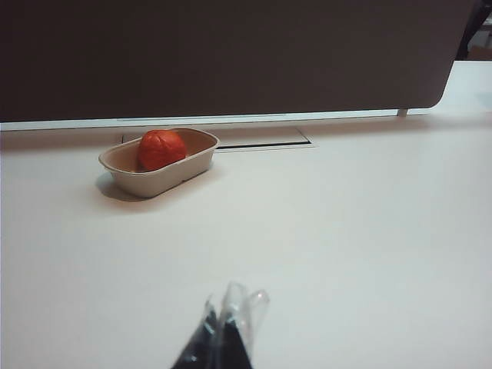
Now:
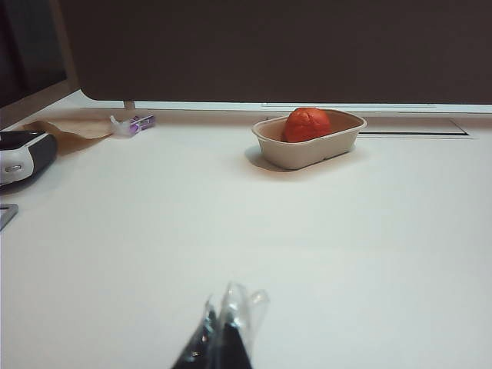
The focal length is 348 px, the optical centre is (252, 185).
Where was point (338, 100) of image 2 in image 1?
[194, 113]
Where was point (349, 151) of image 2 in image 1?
[207, 169]
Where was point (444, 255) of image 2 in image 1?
[288, 272]
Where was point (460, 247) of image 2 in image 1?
[301, 260]
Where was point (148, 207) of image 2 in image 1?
out of view
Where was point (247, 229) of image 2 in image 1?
[98, 280]
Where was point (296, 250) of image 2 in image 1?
[152, 295]
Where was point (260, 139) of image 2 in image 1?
[110, 170]
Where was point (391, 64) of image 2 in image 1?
[240, 78]
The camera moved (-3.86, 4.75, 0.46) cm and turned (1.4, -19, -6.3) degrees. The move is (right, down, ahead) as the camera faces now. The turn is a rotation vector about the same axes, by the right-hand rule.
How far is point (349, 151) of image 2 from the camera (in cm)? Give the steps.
Match in image 1: (207, 169)
Lens distortion: small
With the camera's turn undone = (207, 169) rotated by (-1.4, 19, 6.3) degrees = (325, 179)
Disparity in y = 179 - 151 = 28 px
Pixels from centre = 179 - 185 = -6 px
Depth = (focal length · move down - pixels from centre · move ahead) / disparity = (348 · 4.75 - (-6) · 0.46) / 28 = (1653 - (-2.76)) / 28 = 1655.76 / 28 = 59.1 cm
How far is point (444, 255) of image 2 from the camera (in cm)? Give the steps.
Match in image 1: (288, 272)
Lens distortion: small
With the camera's turn undone = (288, 272) rotated by (-1.4, 19, 6.3) degrees = (402, 300)
Disparity in y = 300 - 255 = 45 px
Pixels from centre = 300 - 185 = 115 px
Depth = (focal length · move down - pixels from centre · move ahead) / disparity = (348 · 4.75 - 115 · 0.46) / 45 = (1653 - 52.9) / 45 = 1600.1 / 45 = 35.6 cm
